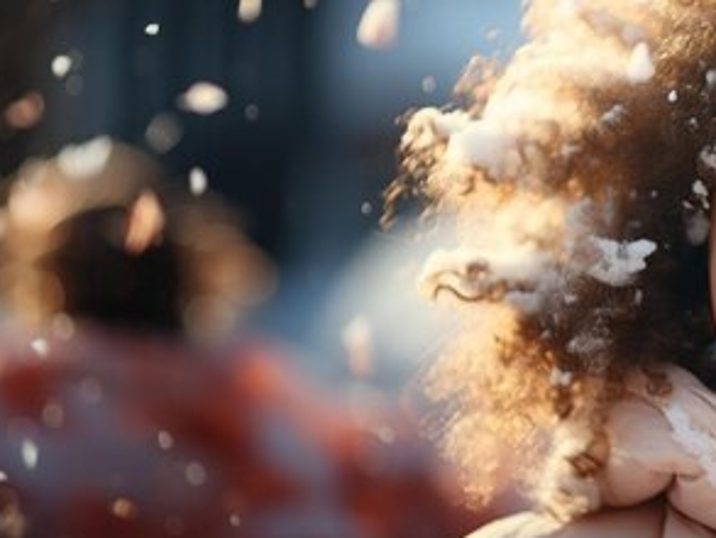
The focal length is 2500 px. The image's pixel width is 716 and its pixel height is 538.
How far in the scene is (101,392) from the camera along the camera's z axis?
2857mm

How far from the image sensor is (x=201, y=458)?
288cm

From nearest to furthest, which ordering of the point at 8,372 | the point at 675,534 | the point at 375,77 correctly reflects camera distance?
1. the point at 675,534
2. the point at 8,372
3. the point at 375,77

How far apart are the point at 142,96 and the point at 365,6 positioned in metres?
0.37

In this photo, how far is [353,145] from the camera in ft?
11.5

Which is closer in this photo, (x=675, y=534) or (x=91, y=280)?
(x=675, y=534)

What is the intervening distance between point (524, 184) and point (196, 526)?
81 cm

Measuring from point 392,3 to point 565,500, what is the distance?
55.4 inches

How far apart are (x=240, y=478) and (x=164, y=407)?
12 centimetres

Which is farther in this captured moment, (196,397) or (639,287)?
(196,397)

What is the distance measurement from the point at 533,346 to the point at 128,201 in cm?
111

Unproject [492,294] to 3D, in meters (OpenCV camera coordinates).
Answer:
(0.12, 0.02, 2.20)

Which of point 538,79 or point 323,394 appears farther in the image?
point 323,394

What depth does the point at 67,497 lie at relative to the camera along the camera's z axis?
272cm

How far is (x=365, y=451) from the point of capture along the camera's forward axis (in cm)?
298

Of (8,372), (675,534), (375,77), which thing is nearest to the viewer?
(675,534)

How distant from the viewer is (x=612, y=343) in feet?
7.06

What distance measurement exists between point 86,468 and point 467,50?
2.80 ft

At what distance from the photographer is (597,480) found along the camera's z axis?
2.12m

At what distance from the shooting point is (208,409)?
2.95 metres

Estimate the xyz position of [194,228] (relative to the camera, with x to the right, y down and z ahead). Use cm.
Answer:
(-22, -5, 340)

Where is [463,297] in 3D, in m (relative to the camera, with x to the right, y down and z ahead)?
(0.09, 0.02, 2.20)

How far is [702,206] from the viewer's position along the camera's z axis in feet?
7.15
